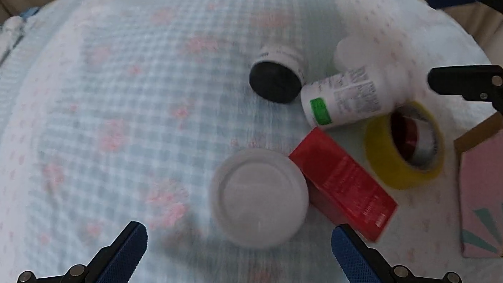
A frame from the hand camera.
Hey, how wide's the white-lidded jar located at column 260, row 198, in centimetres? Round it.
Somewhere near 7 centimetres.
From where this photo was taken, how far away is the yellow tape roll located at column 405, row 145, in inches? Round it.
7 inches.
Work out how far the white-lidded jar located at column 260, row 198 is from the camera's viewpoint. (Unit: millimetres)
Its depth is about 149 millimetres.
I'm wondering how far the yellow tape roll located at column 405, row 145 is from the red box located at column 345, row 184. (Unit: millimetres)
Just about 89 millimetres.
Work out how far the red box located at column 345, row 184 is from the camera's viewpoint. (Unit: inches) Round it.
7 inches from the camera.
